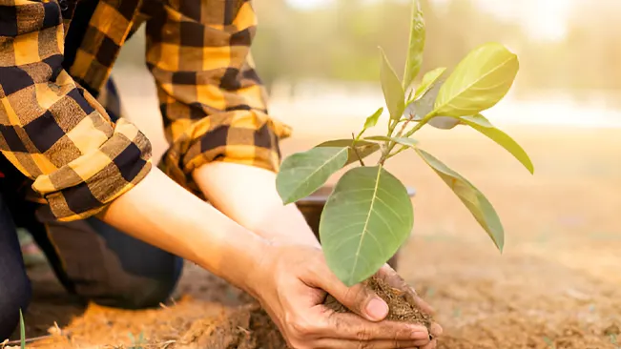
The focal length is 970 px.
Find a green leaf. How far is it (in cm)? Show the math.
Pixel: (364, 222)
Edges: (342, 281), (383, 169)
Apparent size = sqrt((383 - 342)^2 + (281 - 169)^2) = 119 px
Physical size ≈ 11.0 cm
Distance = focal length * physical size / apparent size = 970 * 11.0 / 119 = 89.7 cm
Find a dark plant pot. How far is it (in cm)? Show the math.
Pixel: (317, 209)
Edges: (298, 201), (398, 251)
Apparent size = sqrt((398 - 298)^2 + (251 - 201)^2) = 112 px
Physical size ≈ 15.3 cm
Distance = focal length * physical size / apparent size = 970 * 15.3 / 112 = 132.5 cm
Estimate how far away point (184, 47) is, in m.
1.23
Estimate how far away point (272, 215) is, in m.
1.12
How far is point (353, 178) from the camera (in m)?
0.92
